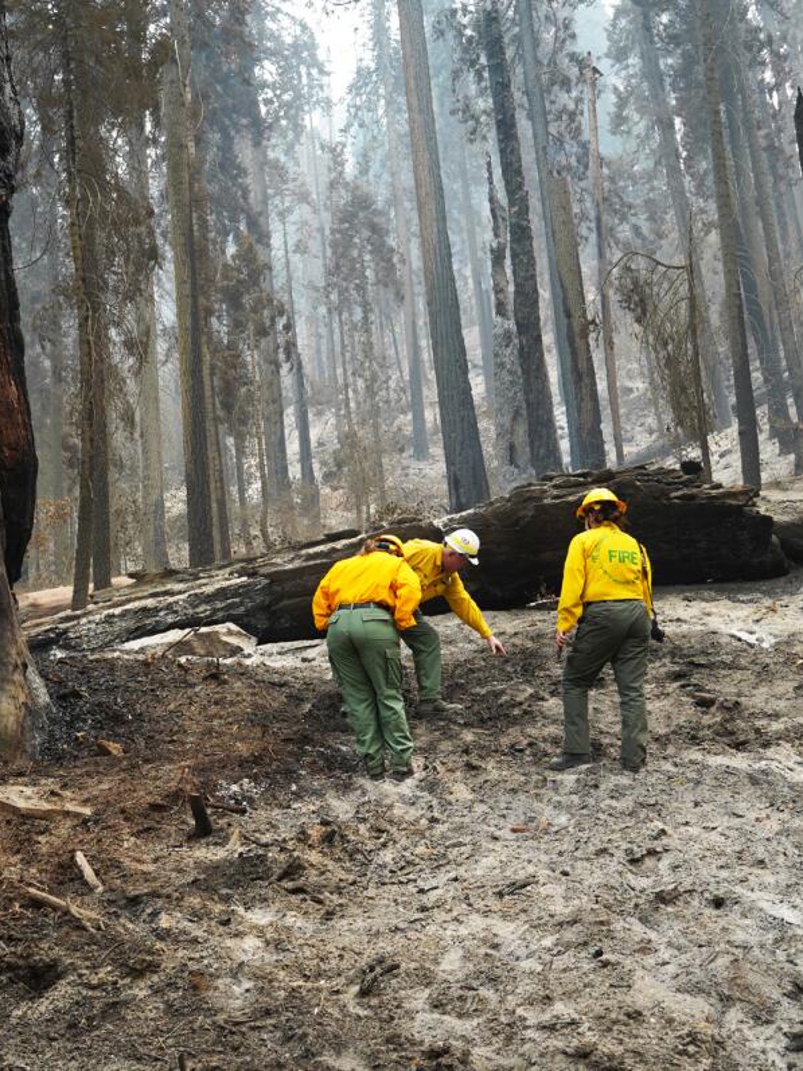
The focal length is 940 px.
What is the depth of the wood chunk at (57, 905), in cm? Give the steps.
Edge pixels: (22, 886), (102, 927)
Physical size ≈ 35.0 cm
Size in pixels = √((102 - 22)² + (927 - 886)²) = 90 px
Distance = focal length × physical size / size in pixels = 940 × 35.0 / 90 = 365.6 cm
